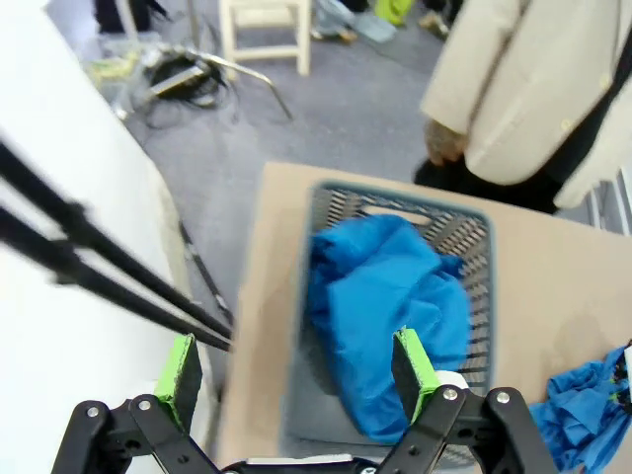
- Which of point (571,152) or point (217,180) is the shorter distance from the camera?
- Point (571,152).
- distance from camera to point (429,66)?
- 1.832 meters.
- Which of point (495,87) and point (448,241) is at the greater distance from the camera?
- Point (495,87).
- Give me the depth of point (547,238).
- 0.535 meters.
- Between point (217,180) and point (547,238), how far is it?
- 1.266 meters.
